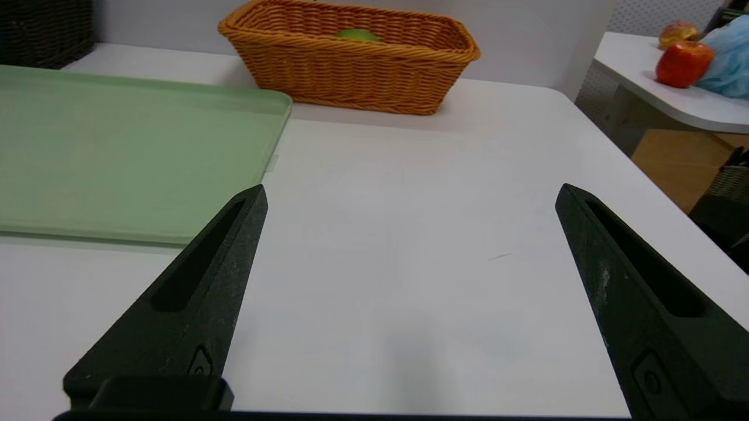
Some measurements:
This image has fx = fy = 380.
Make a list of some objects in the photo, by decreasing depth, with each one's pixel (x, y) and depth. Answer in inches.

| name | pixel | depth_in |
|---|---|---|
| black wicker basket | [722, 213] | 46.7 |
| red apple | [684, 63] | 25.7 |
| green fruit | [355, 34] | 18.7 |
| brown wicker basket | [291, 47] | 15.8 |
| green tray | [83, 155] | 13.2 |

